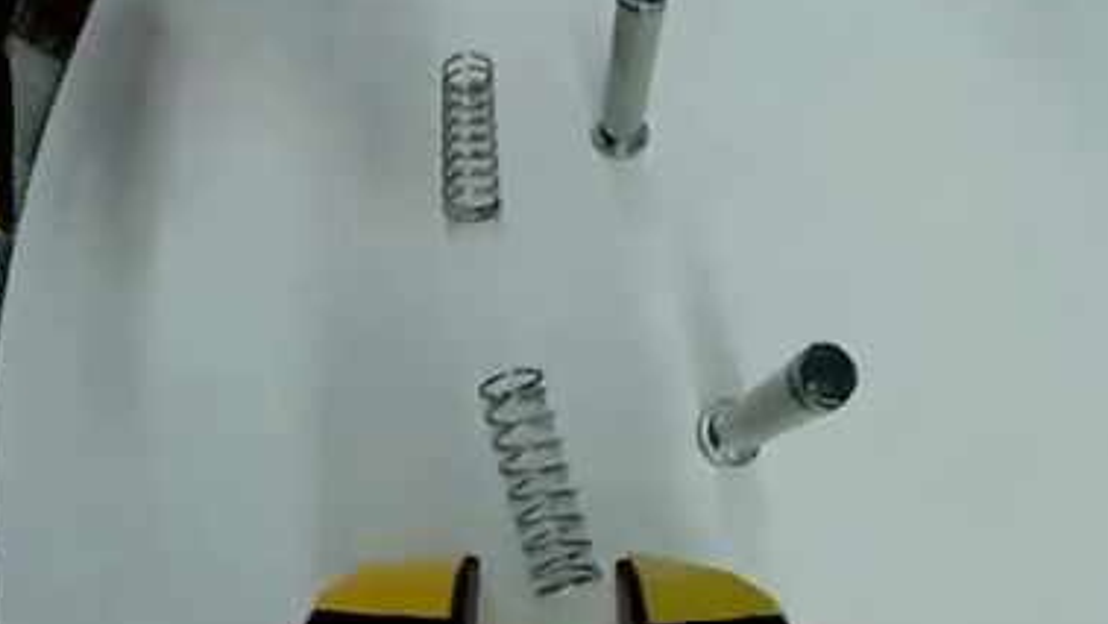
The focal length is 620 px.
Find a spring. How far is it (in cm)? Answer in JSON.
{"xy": [540, 481], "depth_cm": 14.3}
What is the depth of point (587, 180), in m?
0.180
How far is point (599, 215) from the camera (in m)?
0.175
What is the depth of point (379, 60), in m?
0.202
